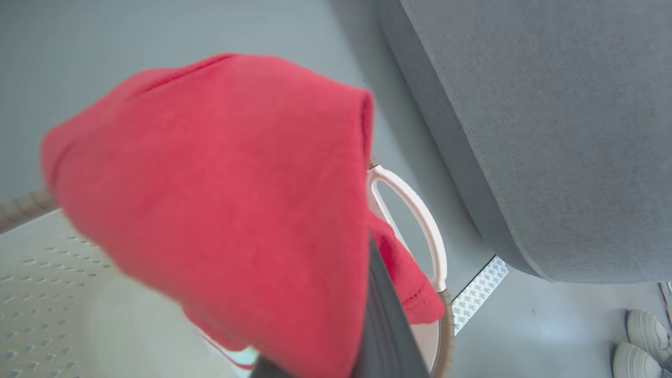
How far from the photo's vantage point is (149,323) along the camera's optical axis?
22.1 centimetres

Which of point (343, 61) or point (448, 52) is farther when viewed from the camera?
point (343, 61)

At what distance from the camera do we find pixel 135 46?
28.3 cm

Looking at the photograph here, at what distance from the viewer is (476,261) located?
1.350 ft

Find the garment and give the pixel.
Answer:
(220, 199)

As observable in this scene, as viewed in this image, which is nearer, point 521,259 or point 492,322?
point 521,259

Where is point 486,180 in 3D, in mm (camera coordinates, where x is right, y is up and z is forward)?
(183, 1, 303)

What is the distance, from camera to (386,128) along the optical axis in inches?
15.87

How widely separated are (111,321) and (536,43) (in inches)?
17.65

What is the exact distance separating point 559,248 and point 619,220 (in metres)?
0.061

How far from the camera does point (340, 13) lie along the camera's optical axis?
0.433 metres

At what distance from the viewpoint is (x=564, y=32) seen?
0.208 metres

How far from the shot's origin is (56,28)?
253 millimetres

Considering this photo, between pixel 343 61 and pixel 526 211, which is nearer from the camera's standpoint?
pixel 526 211

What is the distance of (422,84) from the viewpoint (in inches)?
13.05

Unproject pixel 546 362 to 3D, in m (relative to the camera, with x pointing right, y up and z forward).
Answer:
(0.363, -0.308, 0.411)

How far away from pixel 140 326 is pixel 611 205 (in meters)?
0.433

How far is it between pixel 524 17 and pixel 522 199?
18.1cm
